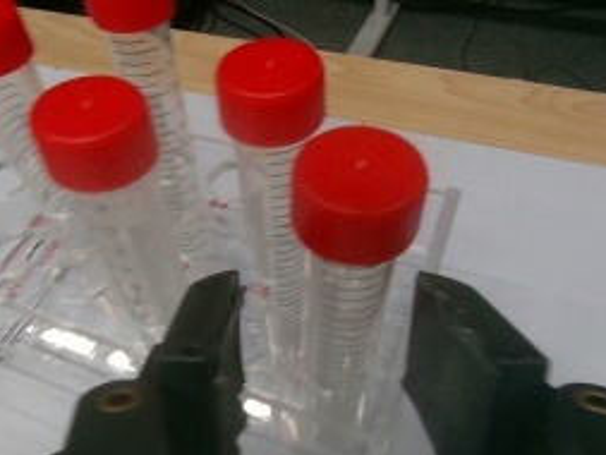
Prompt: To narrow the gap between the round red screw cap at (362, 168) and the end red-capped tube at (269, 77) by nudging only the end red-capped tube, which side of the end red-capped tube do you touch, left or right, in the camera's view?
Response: left

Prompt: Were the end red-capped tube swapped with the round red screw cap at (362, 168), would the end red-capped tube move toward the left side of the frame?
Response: no

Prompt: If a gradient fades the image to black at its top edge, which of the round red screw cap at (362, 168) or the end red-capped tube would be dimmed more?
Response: the end red-capped tube

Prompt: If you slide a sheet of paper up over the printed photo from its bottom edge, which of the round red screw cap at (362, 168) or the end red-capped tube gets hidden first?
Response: the round red screw cap

